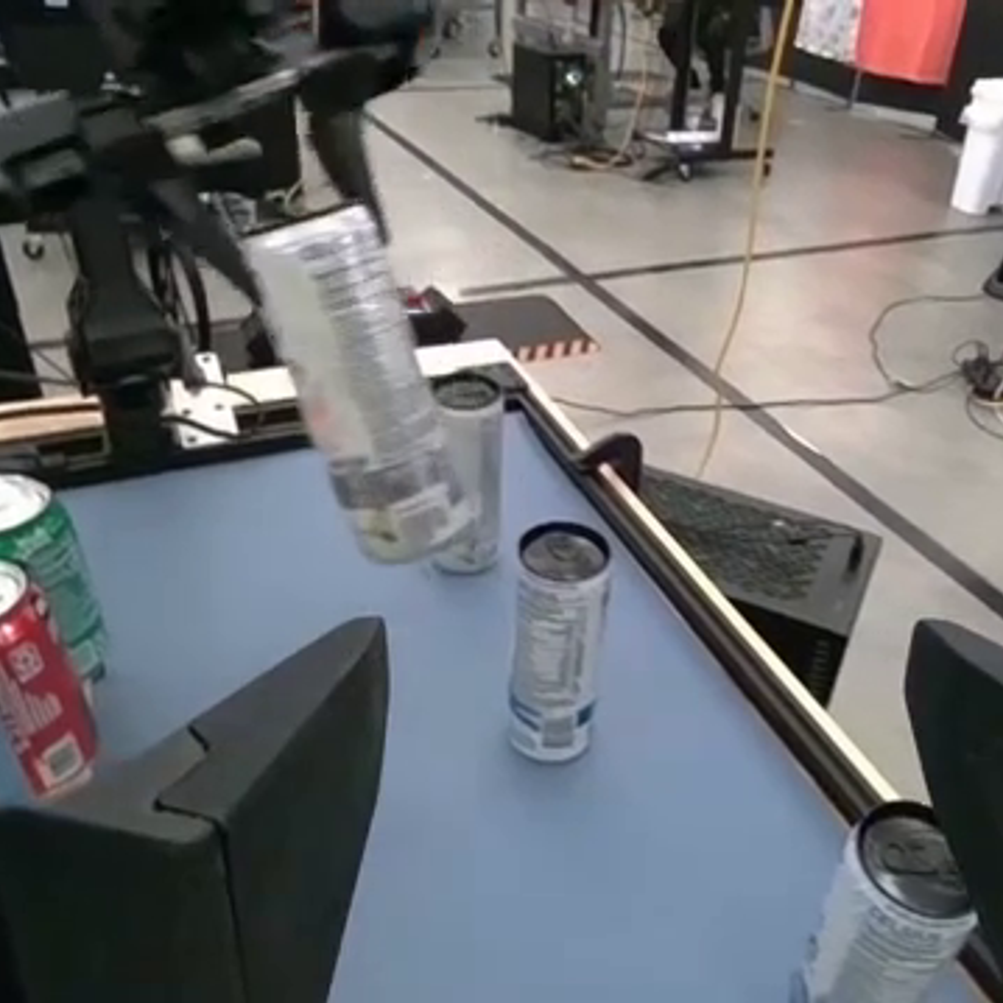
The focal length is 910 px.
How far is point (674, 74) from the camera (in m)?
4.861
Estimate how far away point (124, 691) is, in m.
0.617
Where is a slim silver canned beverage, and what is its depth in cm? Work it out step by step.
Location: (560, 596)
Edges: (516, 639), (600, 645)
Apparent size = sqrt((600 - 516)**2 + (645 - 639)**2) = 84 px
Physical size ~ 4.9 cm
Distance from the camera = focal length * physical size / apparent size = 910 * 4.9 / 84 = 53.1 cm
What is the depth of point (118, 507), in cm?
78.5
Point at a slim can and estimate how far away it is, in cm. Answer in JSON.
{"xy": [895, 926], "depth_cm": 35.8}
